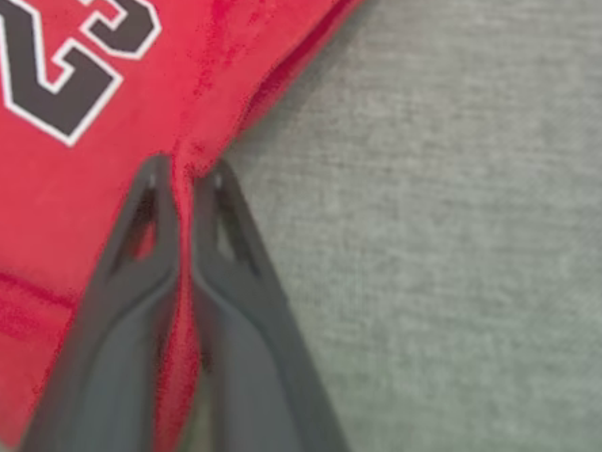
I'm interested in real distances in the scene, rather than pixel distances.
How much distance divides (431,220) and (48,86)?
0.06 metres

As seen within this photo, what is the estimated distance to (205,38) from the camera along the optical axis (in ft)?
0.35

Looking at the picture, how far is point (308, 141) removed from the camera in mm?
107

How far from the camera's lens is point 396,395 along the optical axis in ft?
0.31

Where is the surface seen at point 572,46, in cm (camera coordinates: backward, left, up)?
(-11.6, -4.5, 3.0)

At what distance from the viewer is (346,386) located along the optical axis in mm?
95

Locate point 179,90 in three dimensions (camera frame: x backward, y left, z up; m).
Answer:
(-0.103, 0.019, 0.022)

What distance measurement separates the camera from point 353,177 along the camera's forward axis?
0.11 m

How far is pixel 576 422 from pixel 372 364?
0.03 meters

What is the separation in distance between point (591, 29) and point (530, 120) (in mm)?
23

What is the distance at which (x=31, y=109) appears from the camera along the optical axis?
9.6 cm

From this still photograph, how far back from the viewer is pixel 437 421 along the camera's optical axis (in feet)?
0.31

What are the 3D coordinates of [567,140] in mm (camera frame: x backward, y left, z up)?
(-110, -41, 14)

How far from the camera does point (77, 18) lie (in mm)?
101

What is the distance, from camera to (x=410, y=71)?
11.3 cm

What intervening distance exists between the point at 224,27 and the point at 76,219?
40 mm

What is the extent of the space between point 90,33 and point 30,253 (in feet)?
0.12

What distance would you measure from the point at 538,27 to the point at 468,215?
38 mm
